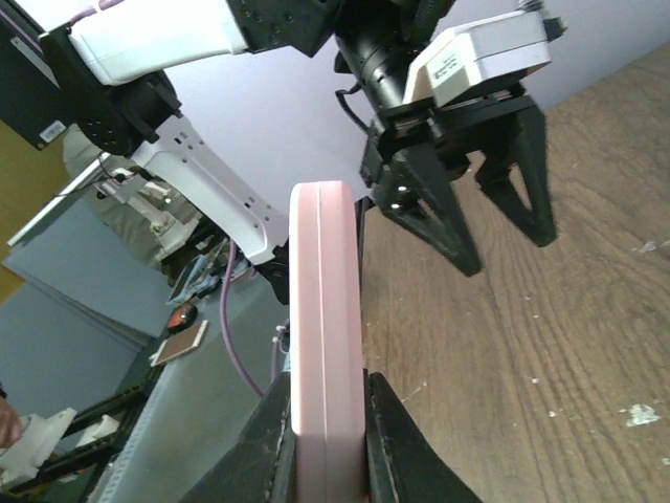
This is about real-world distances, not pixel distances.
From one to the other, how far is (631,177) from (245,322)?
636 mm

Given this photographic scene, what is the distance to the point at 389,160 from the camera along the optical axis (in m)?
0.245

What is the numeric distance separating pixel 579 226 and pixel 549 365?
0.559ft

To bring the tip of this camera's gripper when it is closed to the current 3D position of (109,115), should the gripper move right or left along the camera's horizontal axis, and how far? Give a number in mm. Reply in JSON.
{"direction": "left", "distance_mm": 221}

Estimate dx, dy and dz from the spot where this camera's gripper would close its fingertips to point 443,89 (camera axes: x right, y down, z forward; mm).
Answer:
(51, -111, 98)

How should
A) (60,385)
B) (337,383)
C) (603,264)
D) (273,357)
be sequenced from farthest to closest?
(60,385) → (273,357) → (603,264) → (337,383)

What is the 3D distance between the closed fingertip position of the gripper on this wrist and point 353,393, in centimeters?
2.8

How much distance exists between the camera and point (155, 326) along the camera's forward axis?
3.553m

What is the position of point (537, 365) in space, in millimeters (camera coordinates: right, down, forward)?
(182, 101, 360)

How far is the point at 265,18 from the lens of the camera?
10.73 inches

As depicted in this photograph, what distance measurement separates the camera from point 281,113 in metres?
0.755

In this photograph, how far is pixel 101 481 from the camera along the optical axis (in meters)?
0.700

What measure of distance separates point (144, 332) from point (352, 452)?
12.692 ft

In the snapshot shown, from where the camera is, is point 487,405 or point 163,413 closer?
point 487,405

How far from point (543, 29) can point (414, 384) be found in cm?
34.8

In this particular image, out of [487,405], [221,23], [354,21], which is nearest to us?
[354,21]

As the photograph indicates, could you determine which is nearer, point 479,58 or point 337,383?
point 337,383

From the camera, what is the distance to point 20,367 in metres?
2.874

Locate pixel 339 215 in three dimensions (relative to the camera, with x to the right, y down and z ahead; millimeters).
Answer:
(1, -7, 79)

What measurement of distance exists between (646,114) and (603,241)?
0.691ft

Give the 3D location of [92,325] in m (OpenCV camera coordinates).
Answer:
(-1.980, 0.609, 3.336)

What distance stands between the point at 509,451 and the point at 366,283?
32.7 cm

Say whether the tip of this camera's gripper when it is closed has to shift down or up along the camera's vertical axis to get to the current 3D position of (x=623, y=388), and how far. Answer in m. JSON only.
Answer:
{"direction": "down", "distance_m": 0.069}

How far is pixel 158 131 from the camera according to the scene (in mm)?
435

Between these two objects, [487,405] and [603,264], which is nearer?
[487,405]

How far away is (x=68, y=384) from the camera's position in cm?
305.3

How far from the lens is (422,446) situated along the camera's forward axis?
0.209ft
